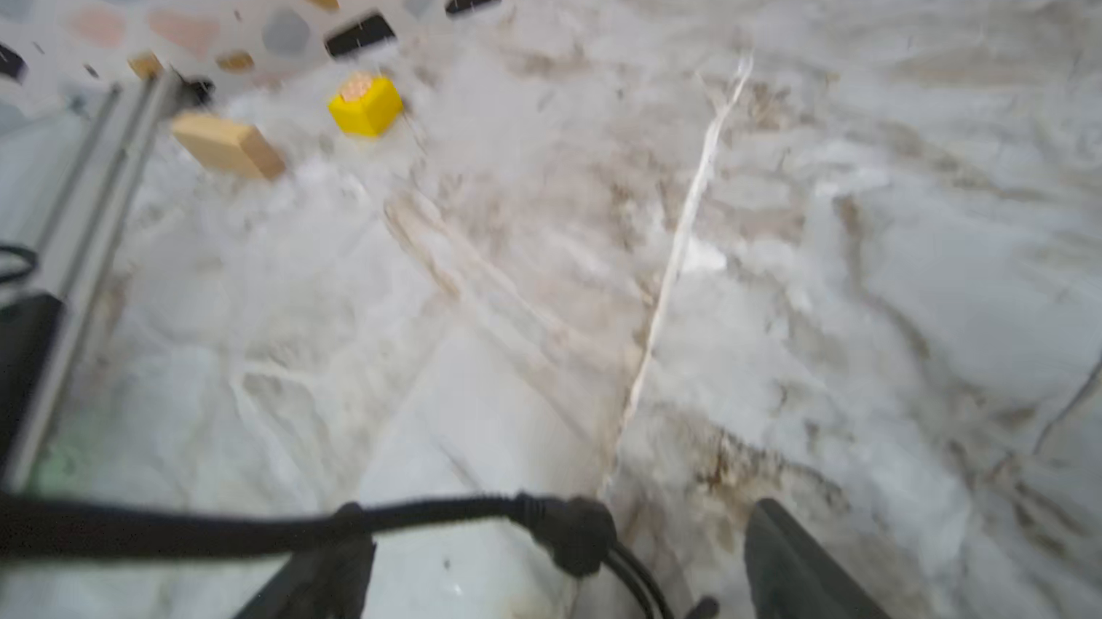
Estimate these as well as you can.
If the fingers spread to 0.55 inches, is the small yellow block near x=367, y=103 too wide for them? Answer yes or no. Yes.
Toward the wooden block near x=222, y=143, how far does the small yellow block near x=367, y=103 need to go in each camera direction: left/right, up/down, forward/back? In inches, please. 3.0 left; 0.9 down; 0.4 back
